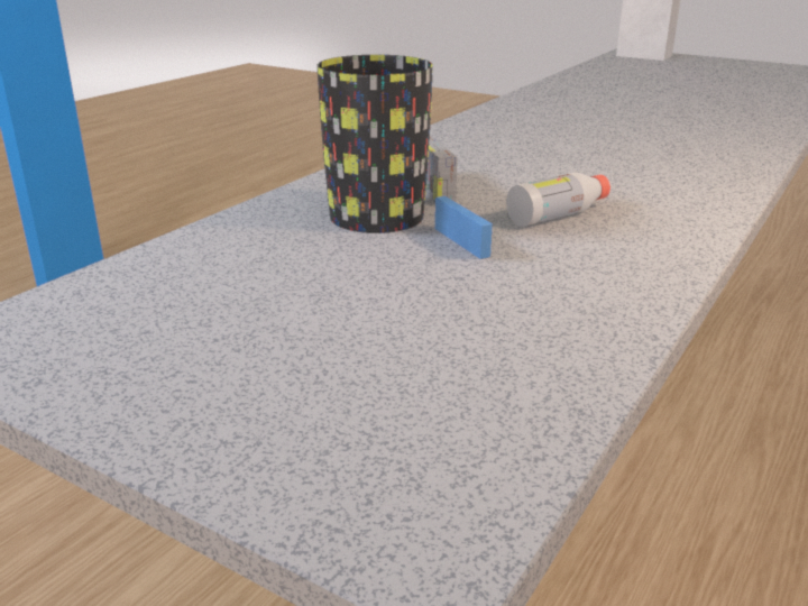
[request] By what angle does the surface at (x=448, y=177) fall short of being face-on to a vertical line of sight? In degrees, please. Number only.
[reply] 90
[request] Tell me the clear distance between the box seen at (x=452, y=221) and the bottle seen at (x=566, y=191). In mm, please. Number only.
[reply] 79
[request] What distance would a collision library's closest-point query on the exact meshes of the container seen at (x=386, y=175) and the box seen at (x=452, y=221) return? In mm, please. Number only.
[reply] 22
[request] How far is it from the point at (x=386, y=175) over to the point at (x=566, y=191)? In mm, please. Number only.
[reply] 216
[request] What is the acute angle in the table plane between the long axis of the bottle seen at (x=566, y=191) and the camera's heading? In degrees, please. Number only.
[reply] 57
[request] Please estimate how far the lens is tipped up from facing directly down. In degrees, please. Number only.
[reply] 63
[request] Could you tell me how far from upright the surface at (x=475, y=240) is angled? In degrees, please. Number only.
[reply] 0
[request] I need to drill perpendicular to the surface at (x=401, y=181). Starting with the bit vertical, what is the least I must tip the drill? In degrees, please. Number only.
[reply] 87
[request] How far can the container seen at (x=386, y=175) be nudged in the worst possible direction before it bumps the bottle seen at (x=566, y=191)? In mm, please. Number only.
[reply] 96
